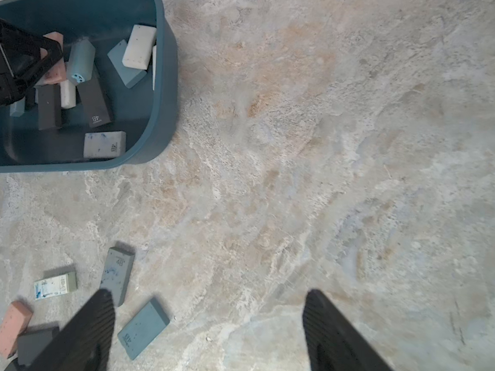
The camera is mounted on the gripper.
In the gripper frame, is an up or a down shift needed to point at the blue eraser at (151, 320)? down
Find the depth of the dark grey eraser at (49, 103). 30.4 cm
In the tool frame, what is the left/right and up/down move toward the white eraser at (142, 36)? 7.2 cm left and 4.9 cm up
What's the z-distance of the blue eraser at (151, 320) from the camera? 25.1 cm
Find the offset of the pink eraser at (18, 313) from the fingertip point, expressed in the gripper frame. 19.7 cm left, 18.7 cm down and 12.4 cm forward
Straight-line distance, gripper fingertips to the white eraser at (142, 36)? 25.9 cm
